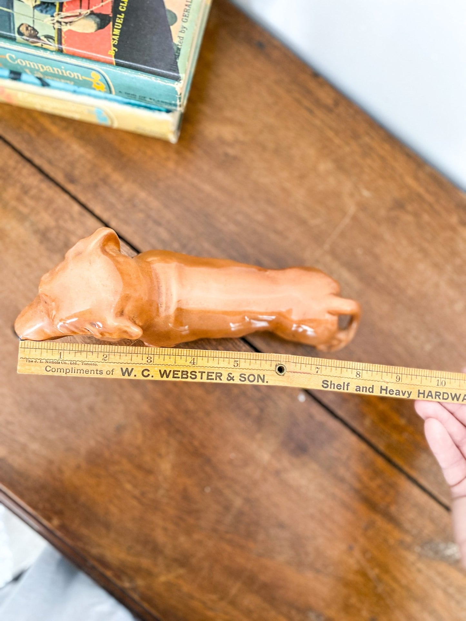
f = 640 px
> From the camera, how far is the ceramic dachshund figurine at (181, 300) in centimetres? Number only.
37.4
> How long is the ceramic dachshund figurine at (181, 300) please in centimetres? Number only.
18.7
